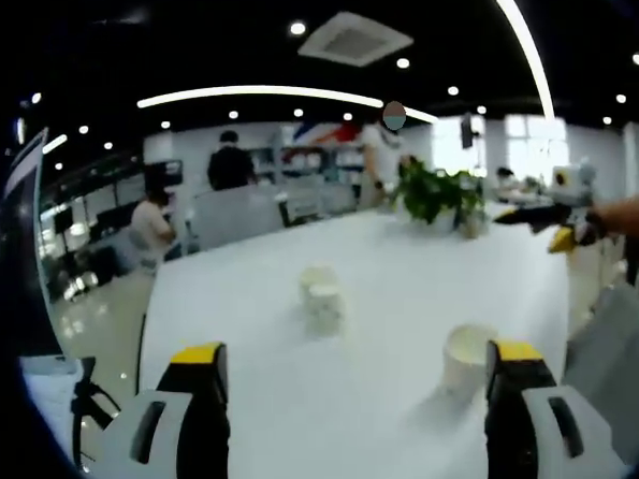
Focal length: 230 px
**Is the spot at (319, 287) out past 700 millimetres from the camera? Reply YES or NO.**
NO.

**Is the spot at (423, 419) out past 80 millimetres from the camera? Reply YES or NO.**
YES.

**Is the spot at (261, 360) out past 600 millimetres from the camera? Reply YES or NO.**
NO.

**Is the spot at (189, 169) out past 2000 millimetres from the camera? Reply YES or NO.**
YES.

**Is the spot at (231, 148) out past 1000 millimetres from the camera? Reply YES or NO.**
YES.

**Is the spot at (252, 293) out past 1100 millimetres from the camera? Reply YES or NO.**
NO.

